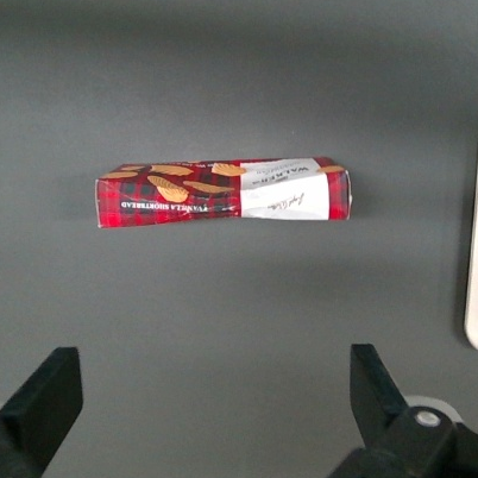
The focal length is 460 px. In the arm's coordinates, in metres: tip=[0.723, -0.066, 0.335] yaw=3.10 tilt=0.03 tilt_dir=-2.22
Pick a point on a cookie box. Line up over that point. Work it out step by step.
Cookie box: pixel (221, 193)
Going straight down, the gripper lands at: (226, 209)
Error right in the image ≈ -0.002 m
Error up in the image ≈ 0.029 m
Image right, in the arm's axes = (cos(yaw), sin(yaw)) = (cos(3.10), sin(3.10)) = (-0.999, 0.042)
Image up, in the arm's axes = (-sin(yaw), cos(yaw)) = (-0.042, -0.999)
Move = error right × image right + error up × image up = -0.002 × (-0.999, 0.042) + 0.029 × (-0.042, -0.999) = (0.001, -0.029) m
Target = tip + move = (0.723, -0.066) + (0.001, -0.029) = (0.724, -0.095) m
Length of the move = √(0.001² + (-0.029)²) = 0.029 m
Lined up before the move (within 0.02 m)? 0.029 ≥ 0.02, so no
